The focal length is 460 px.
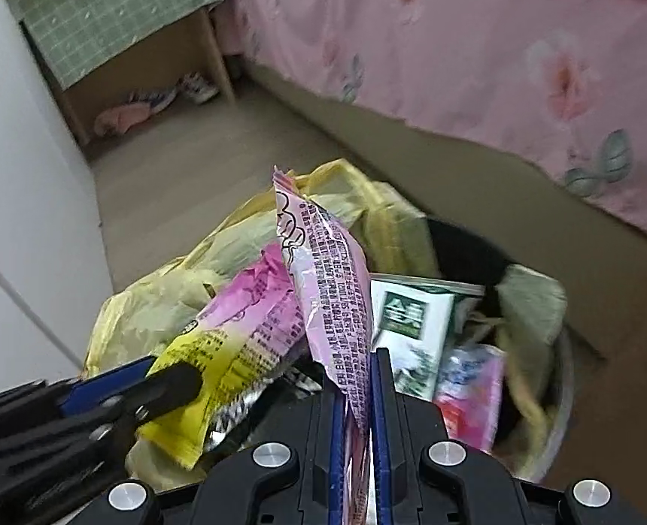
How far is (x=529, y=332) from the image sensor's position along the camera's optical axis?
222 millimetres

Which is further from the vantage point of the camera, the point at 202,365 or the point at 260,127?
the point at 260,127

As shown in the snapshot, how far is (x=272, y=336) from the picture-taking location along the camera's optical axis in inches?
8.52

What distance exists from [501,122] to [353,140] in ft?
1.717

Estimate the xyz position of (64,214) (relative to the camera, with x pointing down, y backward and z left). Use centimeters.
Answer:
(-10.1, -90.7, 57.2)

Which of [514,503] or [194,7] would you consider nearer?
[514,503]

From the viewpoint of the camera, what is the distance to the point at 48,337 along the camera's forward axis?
550mm

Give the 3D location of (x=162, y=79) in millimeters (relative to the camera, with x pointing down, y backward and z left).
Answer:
(-711, -1649, 639)

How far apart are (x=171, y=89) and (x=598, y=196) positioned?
1.637 metres

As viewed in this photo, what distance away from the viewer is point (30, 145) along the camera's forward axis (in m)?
0.834

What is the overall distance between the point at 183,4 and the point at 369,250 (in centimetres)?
131.4

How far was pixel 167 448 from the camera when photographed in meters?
0.195

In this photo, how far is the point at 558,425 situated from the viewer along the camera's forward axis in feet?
0.560

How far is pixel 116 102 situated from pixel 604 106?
1.706 metres

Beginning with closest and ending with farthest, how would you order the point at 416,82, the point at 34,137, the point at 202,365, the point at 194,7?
the point at 202,365, the point at 416,82, the point at 34,137, the point at 194,7

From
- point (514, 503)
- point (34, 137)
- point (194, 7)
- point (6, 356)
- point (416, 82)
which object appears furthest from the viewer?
point (194, 7)

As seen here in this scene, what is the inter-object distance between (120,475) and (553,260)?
0.634 m

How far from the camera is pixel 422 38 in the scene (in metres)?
0.641

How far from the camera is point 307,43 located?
1006 millimetres

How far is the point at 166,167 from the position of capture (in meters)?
1.378

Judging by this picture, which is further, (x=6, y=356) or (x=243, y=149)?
(x=243, y=149)

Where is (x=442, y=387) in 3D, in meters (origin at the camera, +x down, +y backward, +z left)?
(0.064, -0.226, -0.060)

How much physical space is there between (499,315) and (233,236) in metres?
0.166
